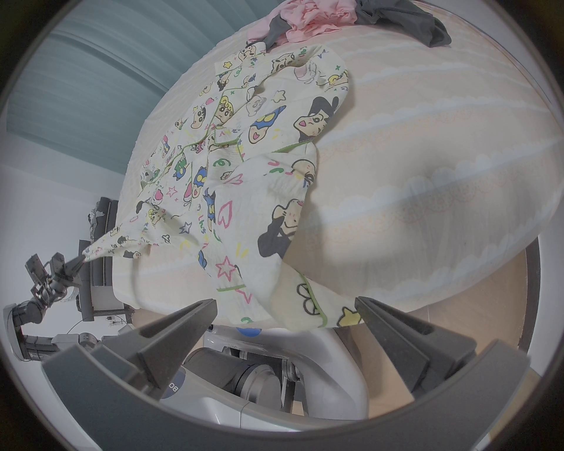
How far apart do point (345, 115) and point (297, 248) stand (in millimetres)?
149

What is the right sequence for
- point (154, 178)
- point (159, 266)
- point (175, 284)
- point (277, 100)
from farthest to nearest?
1. point (154, 178)
2. point (159, 266)
3. point (175, 284)
4. point (277, 100)

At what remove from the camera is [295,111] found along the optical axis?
0.443 feet

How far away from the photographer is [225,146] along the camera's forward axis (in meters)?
0.193

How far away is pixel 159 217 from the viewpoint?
224 mm

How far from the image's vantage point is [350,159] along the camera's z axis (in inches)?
4.95

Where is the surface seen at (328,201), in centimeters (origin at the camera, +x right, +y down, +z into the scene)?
(4.2, -2.2, 12.9)

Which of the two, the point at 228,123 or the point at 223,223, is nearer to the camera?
the point at 223,223

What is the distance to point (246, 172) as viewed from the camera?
0.436 ft

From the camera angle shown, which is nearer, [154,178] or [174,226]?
[174,226]

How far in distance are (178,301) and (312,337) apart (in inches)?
11.47

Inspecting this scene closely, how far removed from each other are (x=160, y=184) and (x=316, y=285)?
378mm

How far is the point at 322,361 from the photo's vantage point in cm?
26.9

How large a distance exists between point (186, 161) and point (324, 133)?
0.778 ft

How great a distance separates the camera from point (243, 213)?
109 mm

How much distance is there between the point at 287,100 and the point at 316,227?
0.176 meters

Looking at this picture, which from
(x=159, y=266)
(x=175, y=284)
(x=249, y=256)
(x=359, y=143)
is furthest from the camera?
(x=159, y=266)

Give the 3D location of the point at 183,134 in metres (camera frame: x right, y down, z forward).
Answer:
(-0.203, -0.188, 0.251)

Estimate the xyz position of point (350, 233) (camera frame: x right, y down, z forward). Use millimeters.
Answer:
(57, 6, 117)

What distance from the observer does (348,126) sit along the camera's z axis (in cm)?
13.1

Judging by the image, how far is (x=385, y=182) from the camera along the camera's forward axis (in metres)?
0.110

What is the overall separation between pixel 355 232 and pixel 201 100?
426 mm
